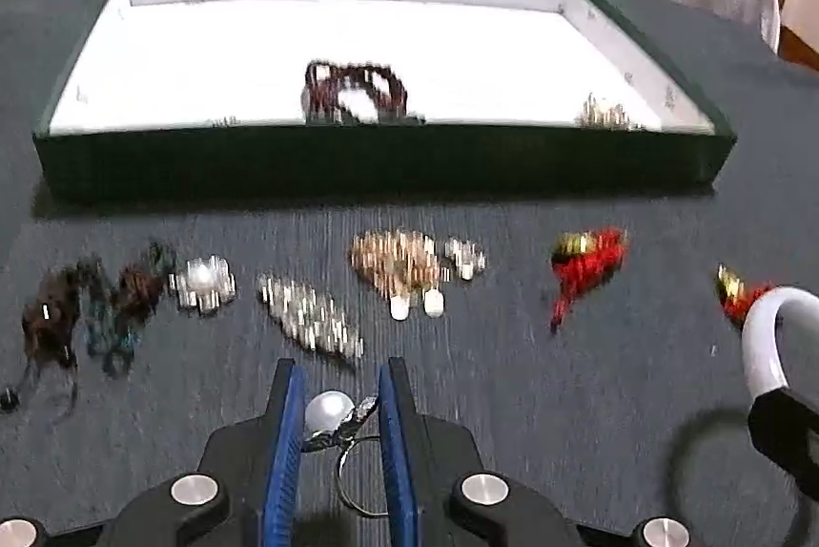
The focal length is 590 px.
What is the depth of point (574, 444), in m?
0.165
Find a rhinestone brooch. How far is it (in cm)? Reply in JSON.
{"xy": [206, 282], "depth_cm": 19.6}
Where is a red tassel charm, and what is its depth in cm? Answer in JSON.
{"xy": [587, 260], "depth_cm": 21.0}
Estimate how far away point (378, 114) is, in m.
0.283
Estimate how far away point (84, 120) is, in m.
0.261
